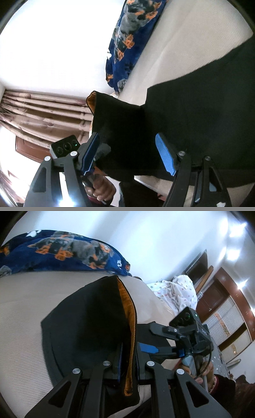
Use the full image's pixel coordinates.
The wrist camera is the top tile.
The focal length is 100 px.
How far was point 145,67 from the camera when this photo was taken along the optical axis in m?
0.36

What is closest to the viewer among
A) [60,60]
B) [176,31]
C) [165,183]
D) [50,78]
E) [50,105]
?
[165,183]

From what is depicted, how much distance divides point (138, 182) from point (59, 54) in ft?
3.04

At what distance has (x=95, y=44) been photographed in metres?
0.53

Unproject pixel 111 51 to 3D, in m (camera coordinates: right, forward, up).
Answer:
(-0.097, 0.549, 0.365)

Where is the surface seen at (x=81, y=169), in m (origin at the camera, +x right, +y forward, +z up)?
(-0.035, 0.059, -0.047)

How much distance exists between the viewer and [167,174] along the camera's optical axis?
0.15m

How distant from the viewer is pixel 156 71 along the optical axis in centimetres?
27.6

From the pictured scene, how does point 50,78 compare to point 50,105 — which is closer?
point 50,78

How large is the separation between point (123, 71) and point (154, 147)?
1.486 feet

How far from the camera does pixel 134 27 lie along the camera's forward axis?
30.0cm

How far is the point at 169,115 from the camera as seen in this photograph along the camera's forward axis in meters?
0.18

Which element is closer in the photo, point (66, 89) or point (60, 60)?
point (60, 60)

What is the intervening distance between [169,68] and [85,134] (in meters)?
1.15

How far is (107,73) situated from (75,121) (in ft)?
2.36

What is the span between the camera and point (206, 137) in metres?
0.10

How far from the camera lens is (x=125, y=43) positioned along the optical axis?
390 millimetres
